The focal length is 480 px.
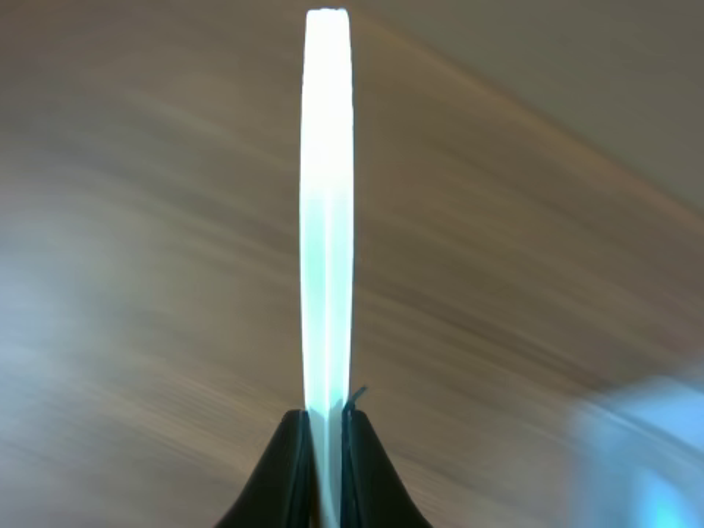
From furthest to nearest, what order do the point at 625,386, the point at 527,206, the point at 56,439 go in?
the point at 527,206 > the point at 625,386 > the point at 56,439

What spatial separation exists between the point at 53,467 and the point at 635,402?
14.58 inches

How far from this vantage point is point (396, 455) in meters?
0.275

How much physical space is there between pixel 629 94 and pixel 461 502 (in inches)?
13.73

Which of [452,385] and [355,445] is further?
[452,385]

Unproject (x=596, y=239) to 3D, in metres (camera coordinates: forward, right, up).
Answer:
(0.407, 0.204, 0.020)

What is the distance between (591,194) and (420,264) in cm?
19.9

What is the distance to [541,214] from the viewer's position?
39.5cm

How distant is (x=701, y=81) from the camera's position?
37.4 centimetres

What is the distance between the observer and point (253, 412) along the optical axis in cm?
25.6

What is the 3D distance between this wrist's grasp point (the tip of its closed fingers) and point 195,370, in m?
0.179

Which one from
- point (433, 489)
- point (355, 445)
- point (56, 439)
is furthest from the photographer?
point (433, 489)

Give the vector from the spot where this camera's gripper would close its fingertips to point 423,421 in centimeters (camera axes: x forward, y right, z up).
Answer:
(19.4, 4.8, -6.1)

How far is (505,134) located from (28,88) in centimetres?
35.9

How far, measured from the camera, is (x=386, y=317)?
30.8 cm

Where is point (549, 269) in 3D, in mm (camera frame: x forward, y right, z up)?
(374, 152, -4)

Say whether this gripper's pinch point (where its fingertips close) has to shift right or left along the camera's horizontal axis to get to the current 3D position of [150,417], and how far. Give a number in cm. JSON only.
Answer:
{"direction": "left", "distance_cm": 9.8}

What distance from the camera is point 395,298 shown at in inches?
12.41

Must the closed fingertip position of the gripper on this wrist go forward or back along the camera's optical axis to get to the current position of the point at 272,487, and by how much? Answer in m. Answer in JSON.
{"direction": "back", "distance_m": 0.032}

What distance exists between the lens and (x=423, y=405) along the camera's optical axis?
0.293 meters

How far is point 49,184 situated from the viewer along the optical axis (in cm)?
26.4

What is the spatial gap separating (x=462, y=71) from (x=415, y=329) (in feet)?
0.833

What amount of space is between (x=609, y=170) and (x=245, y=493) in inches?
18.74

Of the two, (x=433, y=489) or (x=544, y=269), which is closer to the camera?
(x=433, y=489)

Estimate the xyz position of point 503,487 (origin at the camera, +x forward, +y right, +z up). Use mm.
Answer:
(291, 92, -136)

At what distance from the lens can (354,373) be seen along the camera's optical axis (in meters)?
0.285

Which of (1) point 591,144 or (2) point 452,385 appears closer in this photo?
(2) point 452,385
